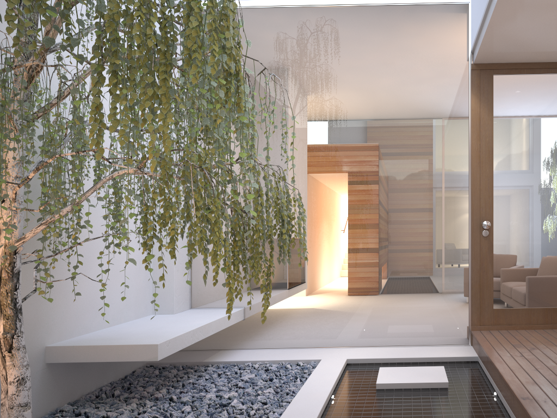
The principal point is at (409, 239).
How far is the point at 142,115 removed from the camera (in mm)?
1611

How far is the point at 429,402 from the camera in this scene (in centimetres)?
291

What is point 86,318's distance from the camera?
3.12 metres

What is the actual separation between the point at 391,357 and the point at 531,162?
84.4 inches

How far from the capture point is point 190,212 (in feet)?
6.01

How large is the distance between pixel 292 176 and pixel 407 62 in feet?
4.85

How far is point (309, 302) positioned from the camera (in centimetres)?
423

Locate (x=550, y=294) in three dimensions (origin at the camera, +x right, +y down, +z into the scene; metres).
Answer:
(1.33, 0.50, 4.23)

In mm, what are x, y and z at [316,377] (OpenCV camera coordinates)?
(-640, 1000, 3314)

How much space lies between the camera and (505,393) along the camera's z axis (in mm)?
2769

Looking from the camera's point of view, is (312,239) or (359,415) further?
(312,239)

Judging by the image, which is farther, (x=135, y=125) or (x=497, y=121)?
(x=497, y=121)

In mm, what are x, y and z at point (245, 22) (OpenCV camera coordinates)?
(-1533, -2008, 4229)

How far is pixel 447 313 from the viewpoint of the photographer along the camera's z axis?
4.23 metres

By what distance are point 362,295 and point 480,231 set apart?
1.23 metres

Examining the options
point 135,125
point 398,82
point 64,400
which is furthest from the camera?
point 398,82

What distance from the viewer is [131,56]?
4.63 ft

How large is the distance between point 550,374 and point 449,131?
2.36m

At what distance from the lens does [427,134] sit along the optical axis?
13.9 ft

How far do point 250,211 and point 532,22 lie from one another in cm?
275

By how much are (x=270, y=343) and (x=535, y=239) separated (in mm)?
2615

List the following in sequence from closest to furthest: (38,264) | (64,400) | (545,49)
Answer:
(38,264) < (64,400) < (545,49)

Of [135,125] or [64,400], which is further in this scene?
[64,400]
